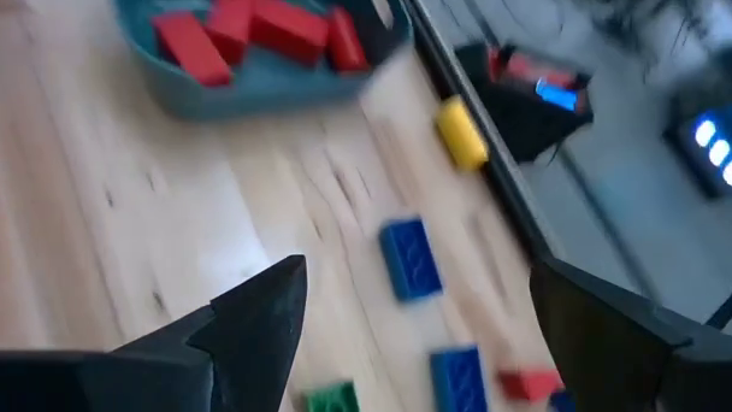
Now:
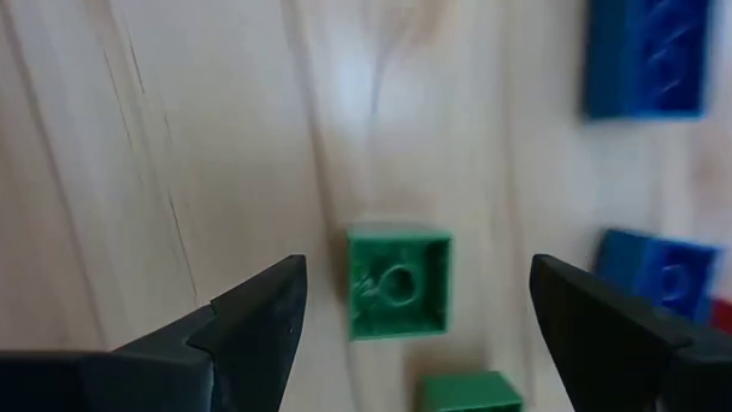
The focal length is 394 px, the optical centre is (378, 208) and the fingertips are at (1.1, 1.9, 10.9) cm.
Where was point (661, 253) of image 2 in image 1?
[453, 357]
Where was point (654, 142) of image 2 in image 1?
[438, 303]
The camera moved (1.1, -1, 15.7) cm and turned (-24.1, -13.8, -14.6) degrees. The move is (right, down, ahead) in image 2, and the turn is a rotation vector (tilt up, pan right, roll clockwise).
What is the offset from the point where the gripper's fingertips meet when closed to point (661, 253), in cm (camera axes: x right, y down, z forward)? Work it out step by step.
Same point in image 1: (453, 357)
Lens distortion: small
With the camera's turn undone = (453, 357) rotated by (24.1, 13.8, 14.6) degrees = (528, 215)
Parallax in x = 528 − 661 = -133 px
Pixels from centre = 528 − 378 = 150 px
Depth = (focal length × move right − pixels from centre × move ahead) / parallax = (394 × 1.1 − 150 × 15.7) / (-133) = (433.4 − 2355) / (-133) = -1921.6 / (-133) = 14.4 cm
Right of the camera ≈ 10.5 cm
Down from the camera ≈ 1.7 cm
Offset = (right, down, depth) − fingertips = (10.5, 1.7, 14.4) − (1.1, 1.9, 10.9) = (9.4, -0.2, 3.5) cm
Would closing now pinch that exact spot? no
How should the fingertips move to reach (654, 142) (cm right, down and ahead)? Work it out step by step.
Same point in image 1: (438, 303)
Lens distortion: small
With the camera's turn undone = (438, 303) rotated by (24.1, 13.8, 14.6) degrees = (533, 162)
Parallax in x = 533 − 654 = -121 px
Pixels from centre = 533 − 378 = 155 px
Depth = (focal length × move right − pixels from centre × move ahead) / parallax = (394 × 1.1 − 155 × 15.7) / (-121) = (433.4 − 2433.5) / (-121) = -2000.1 / (-121) = 16.5 cm
Right of the camera = (x − centre x) × depth / focal length = (654 − 378) × 16.5 / 394 = 11.6 cm
Down from the camera = (y − centre y) × depth / focal length = (142 − 208) × 16.5 / 394 = -2.8 cm
Offset = (right, down, depth) − fingertips = (11.6, -2.8, 16.5) − (1.1, 1.9, 10.9) = (10.5, -4.7, 5.6) cm
Would closing now pinch that exact spot? no
